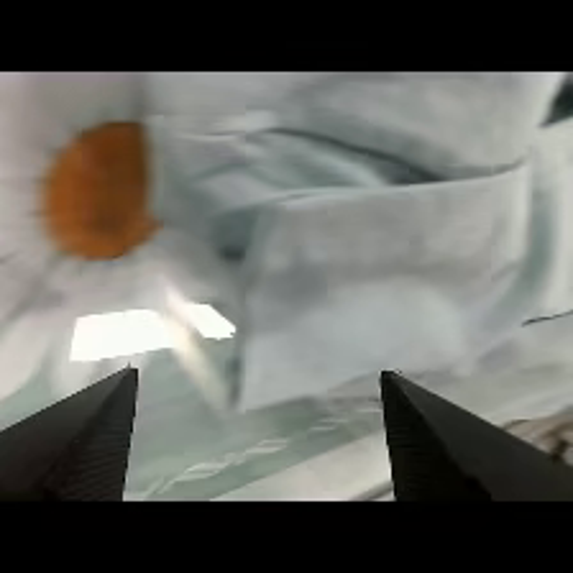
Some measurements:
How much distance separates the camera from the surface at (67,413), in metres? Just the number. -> 0.094
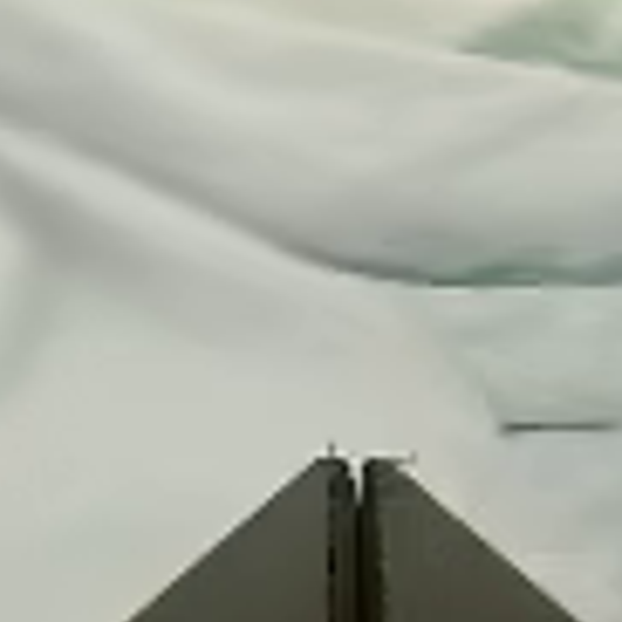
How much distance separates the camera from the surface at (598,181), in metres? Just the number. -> 0.412
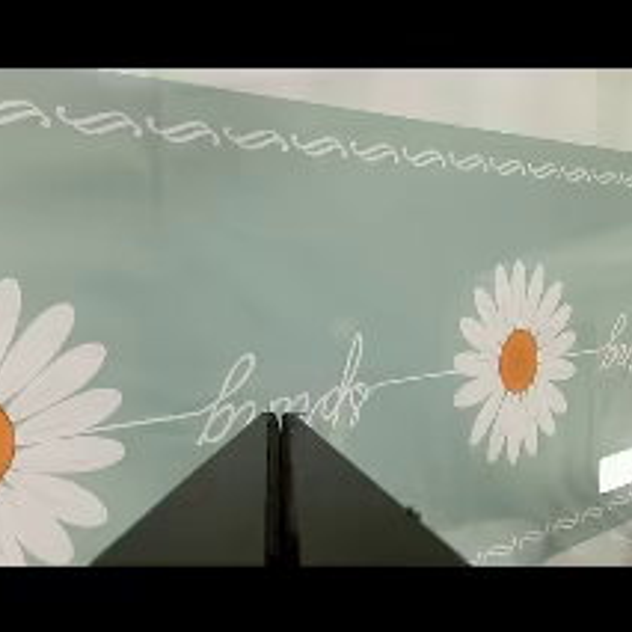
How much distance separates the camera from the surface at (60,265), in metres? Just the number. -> 0.256
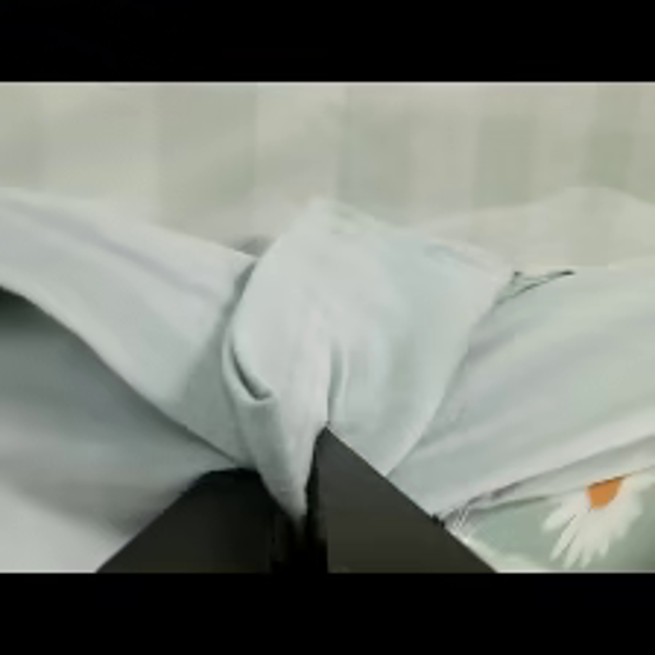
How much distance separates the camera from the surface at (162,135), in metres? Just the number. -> 0.246
